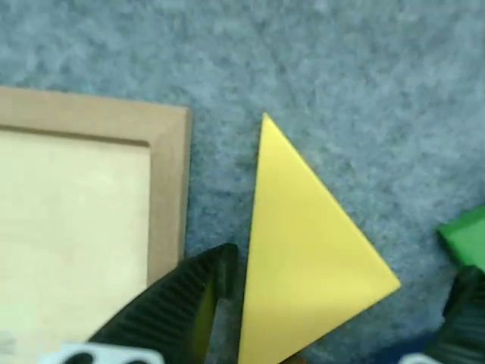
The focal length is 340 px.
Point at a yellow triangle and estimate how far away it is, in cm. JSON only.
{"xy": [303, 243], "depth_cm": 10.4}
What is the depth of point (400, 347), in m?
0.121
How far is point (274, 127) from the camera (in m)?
0.095
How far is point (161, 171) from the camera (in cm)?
9.9
